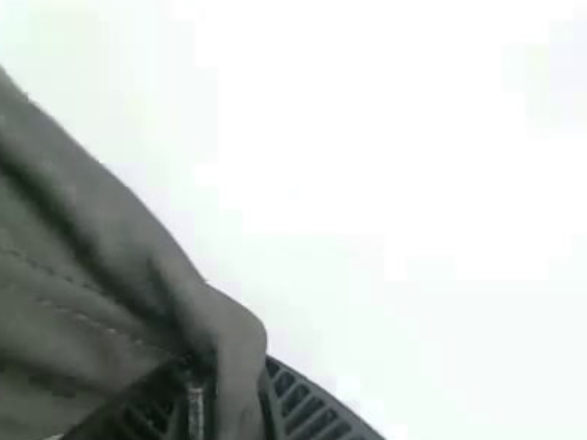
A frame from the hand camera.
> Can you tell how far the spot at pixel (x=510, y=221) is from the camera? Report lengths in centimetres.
Close to 42.2 centimetres.
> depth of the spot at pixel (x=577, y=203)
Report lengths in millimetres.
408 millimetres from the camera.
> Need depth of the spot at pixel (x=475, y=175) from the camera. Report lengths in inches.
Roughly 16.6 inches.
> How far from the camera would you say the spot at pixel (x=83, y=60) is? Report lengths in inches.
Looks like 18.9 inches.
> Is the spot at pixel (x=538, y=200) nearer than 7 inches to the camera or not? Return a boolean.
False
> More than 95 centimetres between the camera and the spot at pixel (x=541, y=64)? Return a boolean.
False
